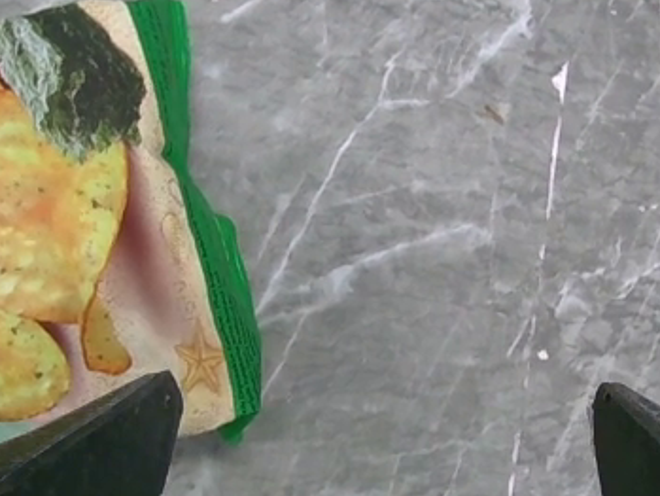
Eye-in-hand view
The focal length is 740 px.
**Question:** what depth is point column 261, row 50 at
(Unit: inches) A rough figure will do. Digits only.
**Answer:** 14

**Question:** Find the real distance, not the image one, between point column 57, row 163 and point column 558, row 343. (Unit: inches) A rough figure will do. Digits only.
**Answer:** 11

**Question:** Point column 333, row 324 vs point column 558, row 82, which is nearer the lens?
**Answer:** point column 333, row 324

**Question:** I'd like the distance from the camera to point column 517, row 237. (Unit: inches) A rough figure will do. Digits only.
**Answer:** 16

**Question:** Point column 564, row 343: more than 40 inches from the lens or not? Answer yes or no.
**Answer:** no

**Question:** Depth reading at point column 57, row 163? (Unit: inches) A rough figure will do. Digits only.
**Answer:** 9

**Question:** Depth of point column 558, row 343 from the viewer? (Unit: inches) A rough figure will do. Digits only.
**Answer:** 15

